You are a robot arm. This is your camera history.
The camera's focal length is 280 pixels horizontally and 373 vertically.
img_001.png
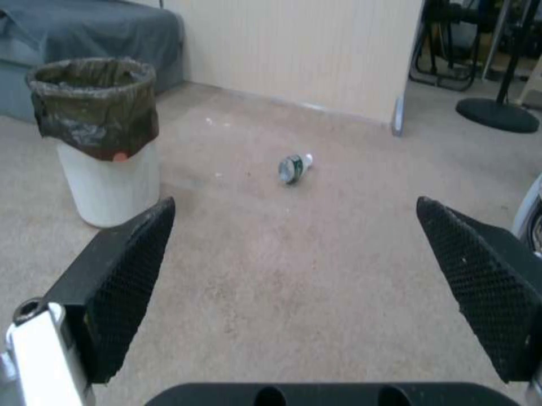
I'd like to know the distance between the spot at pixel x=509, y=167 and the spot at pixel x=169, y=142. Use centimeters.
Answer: ~137.0 centimeters
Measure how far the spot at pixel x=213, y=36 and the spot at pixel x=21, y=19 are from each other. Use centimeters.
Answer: ~85.1 centimeters
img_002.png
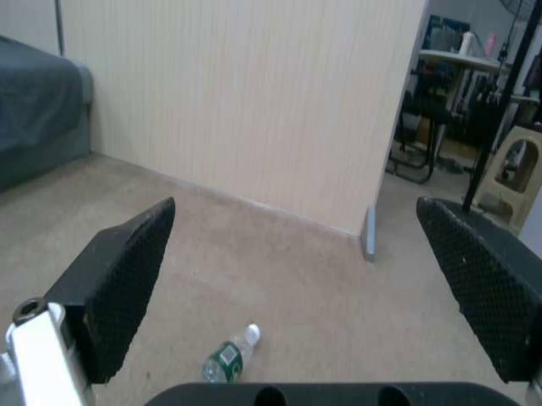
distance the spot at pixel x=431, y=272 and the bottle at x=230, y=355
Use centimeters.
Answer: ~84.9 centimeters
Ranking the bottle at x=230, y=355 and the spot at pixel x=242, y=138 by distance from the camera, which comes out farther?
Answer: the spot at pixel x=242, y=138
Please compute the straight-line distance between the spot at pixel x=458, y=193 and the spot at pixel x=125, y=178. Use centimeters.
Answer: ~216.0 centimeters
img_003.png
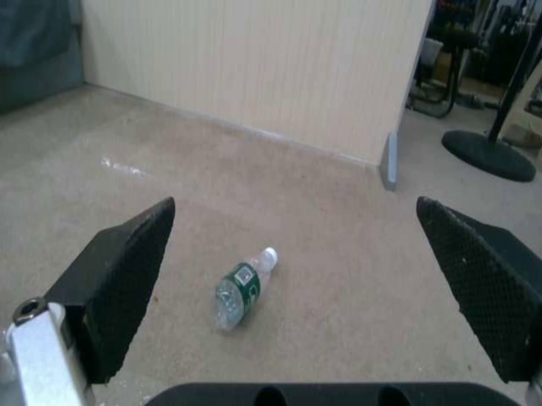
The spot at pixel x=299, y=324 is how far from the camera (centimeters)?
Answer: ~47.8 centimeters
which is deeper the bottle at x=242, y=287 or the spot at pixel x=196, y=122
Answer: the spot at pixel x=196, y=122
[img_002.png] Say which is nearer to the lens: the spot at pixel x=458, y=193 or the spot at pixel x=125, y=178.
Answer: the spot at pixel x=125, y=178
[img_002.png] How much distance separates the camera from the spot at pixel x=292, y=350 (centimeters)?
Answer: ~63.4 centimeters
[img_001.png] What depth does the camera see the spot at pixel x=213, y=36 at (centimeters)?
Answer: ~156.8 centimeters
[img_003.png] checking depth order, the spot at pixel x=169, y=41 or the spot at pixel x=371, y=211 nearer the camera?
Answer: the spot at pixel x=371, y=211
